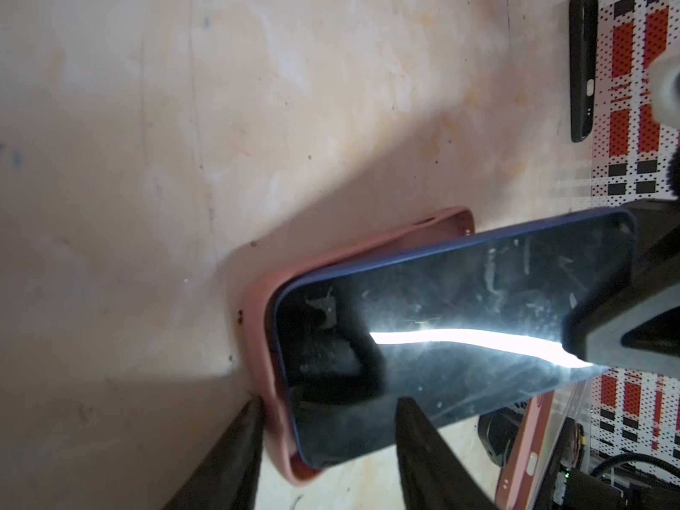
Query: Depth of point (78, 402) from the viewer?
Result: 6.7 cm
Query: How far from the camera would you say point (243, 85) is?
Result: 8.5 cm
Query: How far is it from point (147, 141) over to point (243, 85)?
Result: 3.2 cm
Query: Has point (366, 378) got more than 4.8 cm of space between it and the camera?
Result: Yes
